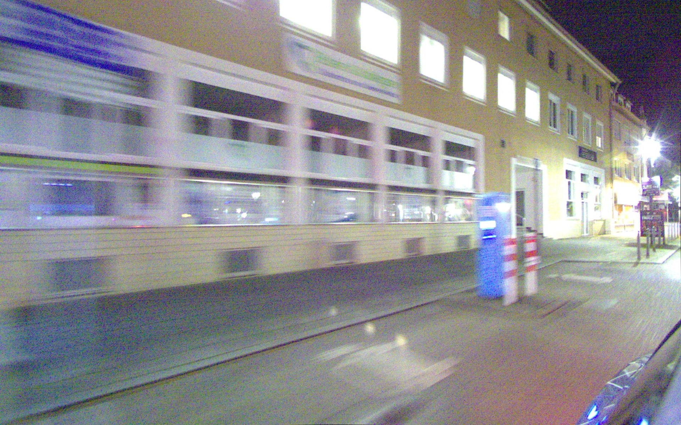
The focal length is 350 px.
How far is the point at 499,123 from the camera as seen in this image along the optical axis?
1509 cm

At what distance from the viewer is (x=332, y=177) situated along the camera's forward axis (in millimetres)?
9570

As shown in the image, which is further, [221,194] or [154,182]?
[221,194]

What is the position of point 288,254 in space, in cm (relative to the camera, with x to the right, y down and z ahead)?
(-116, 106, 850)

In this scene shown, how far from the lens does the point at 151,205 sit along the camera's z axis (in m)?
6.82

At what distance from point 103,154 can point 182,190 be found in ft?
4.79

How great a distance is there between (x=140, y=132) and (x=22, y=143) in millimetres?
1743

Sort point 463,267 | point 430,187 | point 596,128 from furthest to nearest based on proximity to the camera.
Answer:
point 596,128, point 430,187, point 463,267

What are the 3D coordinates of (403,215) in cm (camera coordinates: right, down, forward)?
(210, 20, 1102)

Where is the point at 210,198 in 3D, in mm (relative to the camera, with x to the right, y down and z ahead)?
(-2679, -210, 7512)

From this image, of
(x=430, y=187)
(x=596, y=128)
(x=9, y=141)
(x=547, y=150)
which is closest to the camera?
(x=9, y=141)

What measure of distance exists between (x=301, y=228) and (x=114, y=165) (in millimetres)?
4158

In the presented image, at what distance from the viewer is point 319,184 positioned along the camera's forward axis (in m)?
9.06

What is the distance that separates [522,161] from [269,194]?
43.3 ft

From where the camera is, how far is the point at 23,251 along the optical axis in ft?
18.1

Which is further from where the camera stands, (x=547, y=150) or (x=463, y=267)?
(x=547, y=150)

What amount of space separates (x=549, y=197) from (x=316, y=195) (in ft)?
47.9

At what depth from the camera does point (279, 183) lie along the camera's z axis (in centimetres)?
833

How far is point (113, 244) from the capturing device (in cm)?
628

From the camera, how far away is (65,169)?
5.82 metres

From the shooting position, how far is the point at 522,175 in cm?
1878

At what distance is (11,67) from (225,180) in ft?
15.3

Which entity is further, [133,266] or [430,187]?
[430,187]
